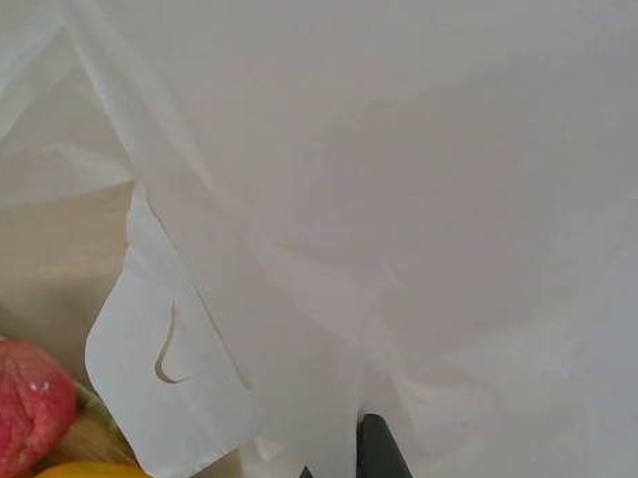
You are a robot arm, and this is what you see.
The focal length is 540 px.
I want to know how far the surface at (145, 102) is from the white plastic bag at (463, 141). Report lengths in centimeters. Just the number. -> 16.5
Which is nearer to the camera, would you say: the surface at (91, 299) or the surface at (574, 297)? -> surface at (574, 297)
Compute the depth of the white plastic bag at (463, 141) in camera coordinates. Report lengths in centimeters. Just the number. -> 27.3
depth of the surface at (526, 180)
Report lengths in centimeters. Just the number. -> 26.6
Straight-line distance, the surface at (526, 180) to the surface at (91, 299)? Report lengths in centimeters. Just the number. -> 24.3
